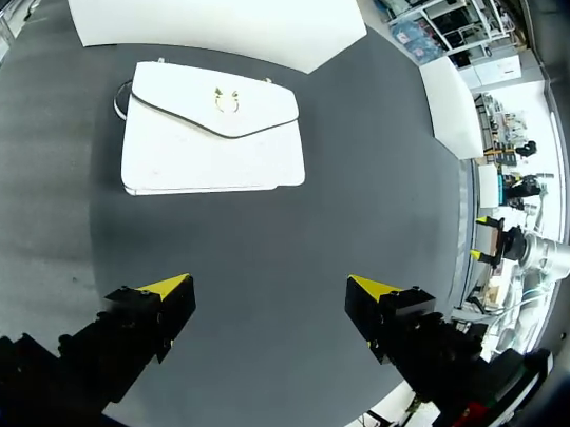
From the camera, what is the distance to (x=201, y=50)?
244mm

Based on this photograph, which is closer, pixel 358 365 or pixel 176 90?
pixel 176 90

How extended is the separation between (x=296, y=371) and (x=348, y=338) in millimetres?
136

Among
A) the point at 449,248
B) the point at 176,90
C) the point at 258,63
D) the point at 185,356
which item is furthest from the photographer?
the point at 449,248

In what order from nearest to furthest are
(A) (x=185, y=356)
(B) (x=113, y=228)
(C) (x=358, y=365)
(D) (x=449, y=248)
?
1. (B) (x=113, y=228)
2. (A) (x=185, y=356)
3. (C) (x=358, y=365)
4. (D) (x=449, y=248)

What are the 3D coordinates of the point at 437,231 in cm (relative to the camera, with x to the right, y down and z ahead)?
(52.2, 6.7, 63.3)

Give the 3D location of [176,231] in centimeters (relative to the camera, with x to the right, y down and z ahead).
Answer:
(-12.9, 2.3, 24.6)

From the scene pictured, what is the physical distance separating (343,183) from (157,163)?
303mm

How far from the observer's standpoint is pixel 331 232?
1.212ft

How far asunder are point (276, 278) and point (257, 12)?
358 mm

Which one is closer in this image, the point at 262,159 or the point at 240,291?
the point at 262,159

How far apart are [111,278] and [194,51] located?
329 mm

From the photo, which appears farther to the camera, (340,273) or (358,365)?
(358,365)

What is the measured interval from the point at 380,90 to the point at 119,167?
22.05 inches

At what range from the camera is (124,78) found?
0.636 feet

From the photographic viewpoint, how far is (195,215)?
0.258 meters

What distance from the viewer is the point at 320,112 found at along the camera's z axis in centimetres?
35.3

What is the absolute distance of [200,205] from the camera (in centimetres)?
26.0

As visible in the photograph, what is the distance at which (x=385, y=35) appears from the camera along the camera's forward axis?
2142 millimetres

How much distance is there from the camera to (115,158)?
202 millimetres

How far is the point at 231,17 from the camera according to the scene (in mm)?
185

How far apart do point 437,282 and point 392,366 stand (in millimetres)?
348

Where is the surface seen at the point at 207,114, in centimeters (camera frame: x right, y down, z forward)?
(-7.1, -9.2, 18.4)
